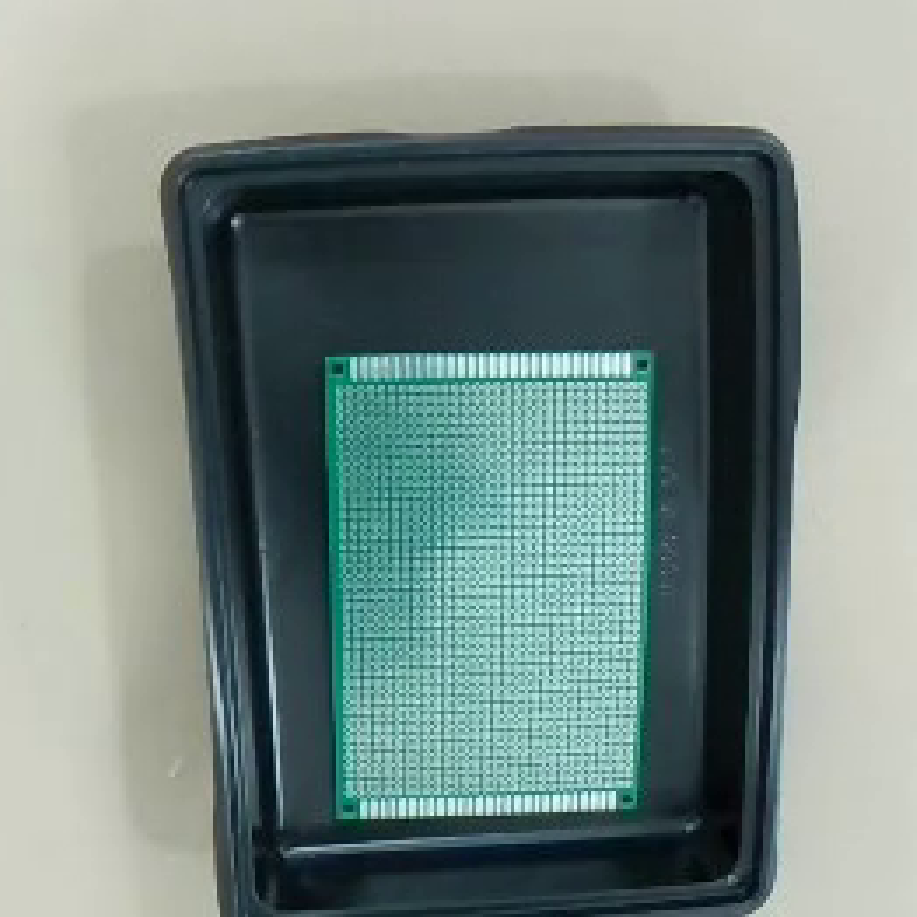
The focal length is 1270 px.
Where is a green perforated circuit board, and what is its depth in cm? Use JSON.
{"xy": [484, 470], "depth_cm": 30.1}
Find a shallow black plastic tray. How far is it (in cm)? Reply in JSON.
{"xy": [323, 250], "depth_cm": 28.7}
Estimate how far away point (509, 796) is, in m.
0.33
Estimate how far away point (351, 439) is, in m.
0.30
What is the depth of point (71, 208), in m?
0.29
